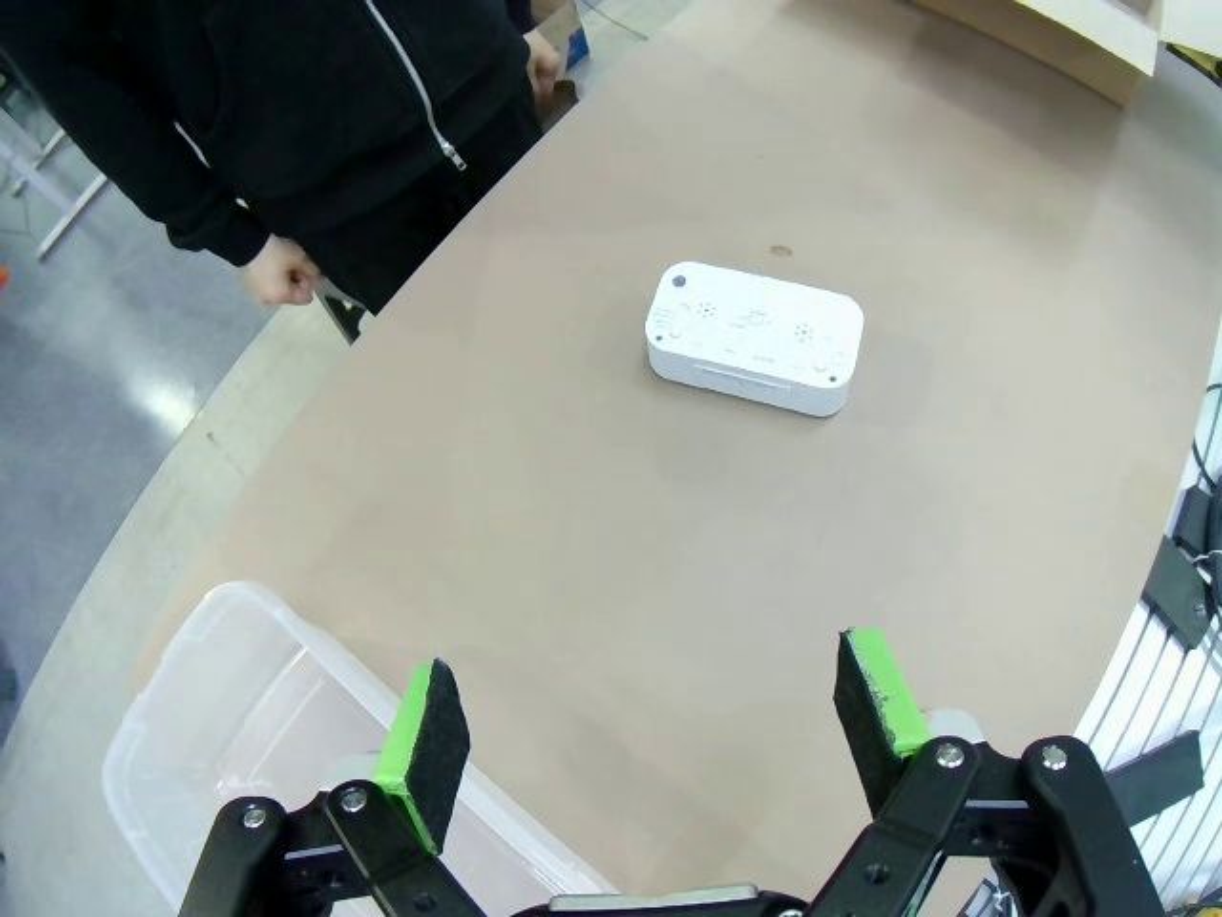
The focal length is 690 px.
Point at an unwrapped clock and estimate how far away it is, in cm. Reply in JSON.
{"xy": [753, 339], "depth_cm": 42.3}
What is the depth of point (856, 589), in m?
0.411
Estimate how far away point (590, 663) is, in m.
0.422
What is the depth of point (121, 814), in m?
0.328
